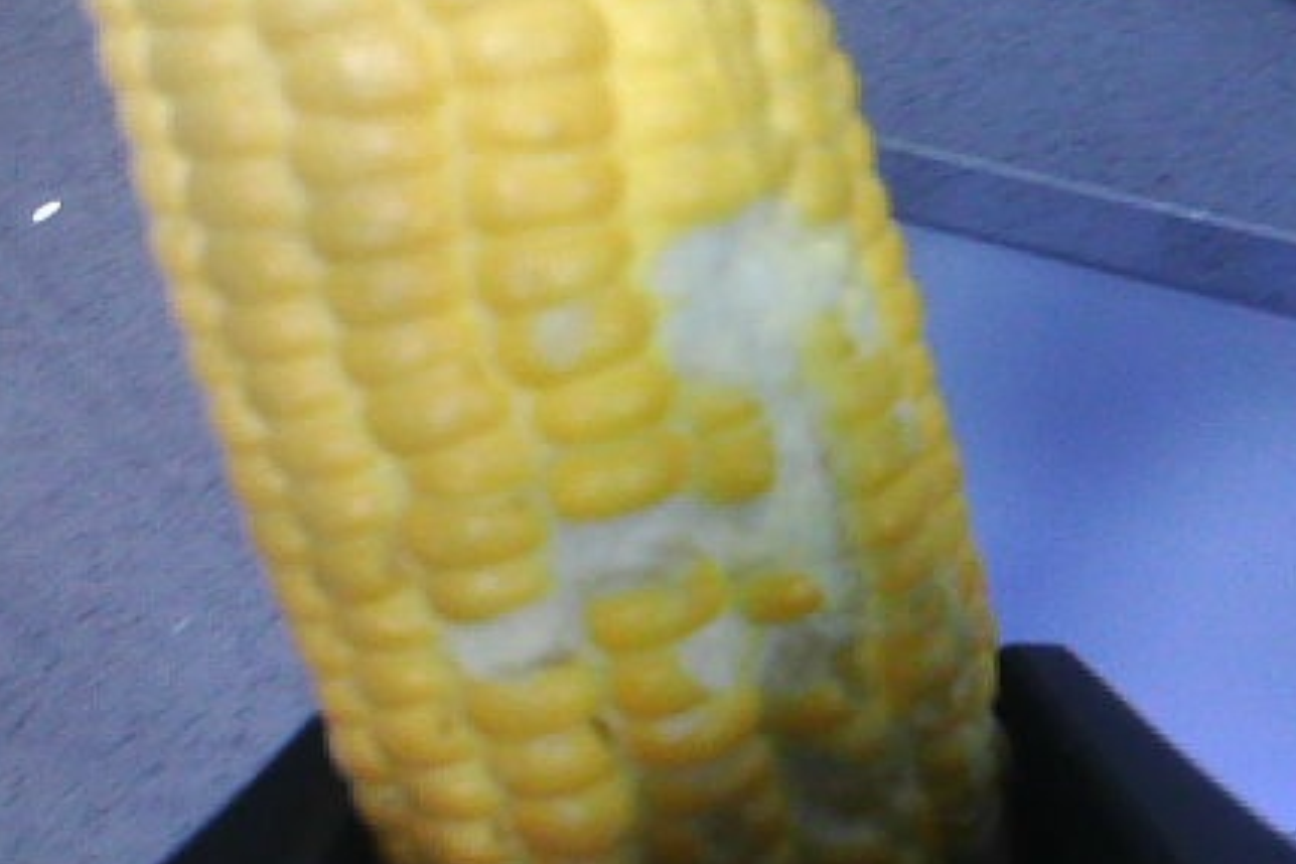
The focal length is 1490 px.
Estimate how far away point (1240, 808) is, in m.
0.092
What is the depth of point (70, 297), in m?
0.524
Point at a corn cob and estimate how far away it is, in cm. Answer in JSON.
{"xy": [530, 246], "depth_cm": 8.2}
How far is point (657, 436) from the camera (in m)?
0.085
